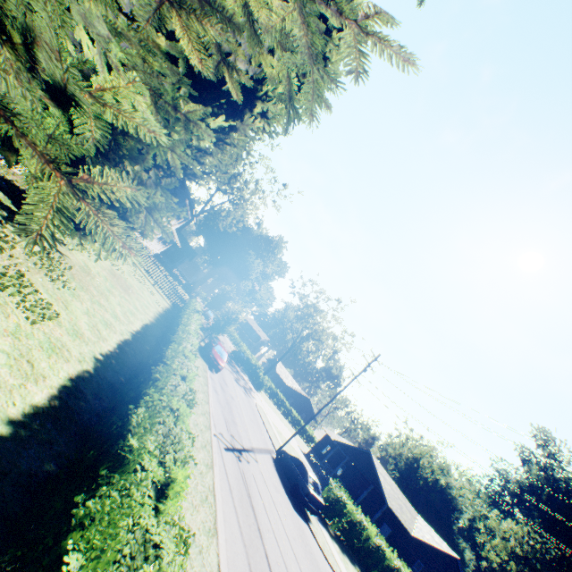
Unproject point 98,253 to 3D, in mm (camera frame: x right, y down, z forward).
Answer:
(-7590, -1322, 11594)

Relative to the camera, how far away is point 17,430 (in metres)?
4.52

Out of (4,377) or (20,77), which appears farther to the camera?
(4,377)

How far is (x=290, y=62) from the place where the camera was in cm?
283

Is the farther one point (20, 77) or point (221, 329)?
point (221, 329)

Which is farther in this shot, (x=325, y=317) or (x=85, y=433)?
(x=325, y=317)

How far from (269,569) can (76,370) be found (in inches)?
318

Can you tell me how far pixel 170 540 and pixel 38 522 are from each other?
194 cm

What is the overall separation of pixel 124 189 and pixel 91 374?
6957 mm

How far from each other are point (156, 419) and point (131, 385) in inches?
120

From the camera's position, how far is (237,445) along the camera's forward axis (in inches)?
576

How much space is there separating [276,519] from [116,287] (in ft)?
44.1

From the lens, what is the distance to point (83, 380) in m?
6.96

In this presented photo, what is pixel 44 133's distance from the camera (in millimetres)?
2180

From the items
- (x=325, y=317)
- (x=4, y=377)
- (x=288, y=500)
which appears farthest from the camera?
(x=325, y=317)

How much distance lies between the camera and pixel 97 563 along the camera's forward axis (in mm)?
2246

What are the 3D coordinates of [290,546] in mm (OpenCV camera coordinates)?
(159, 10298, 11305)

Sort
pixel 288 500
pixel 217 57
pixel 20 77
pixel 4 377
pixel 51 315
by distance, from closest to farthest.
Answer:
1. pixel 20 77
2. pixel 217 57
3. pixel 4 377
4. pixel 51 315
5. pixel 288 500

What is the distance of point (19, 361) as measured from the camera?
219 inches

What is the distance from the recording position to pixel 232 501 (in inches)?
379

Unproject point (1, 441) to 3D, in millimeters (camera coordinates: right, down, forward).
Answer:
(-4160, 2266, 4180)

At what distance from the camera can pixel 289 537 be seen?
11.9m

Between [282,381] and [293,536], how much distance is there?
6083 cm
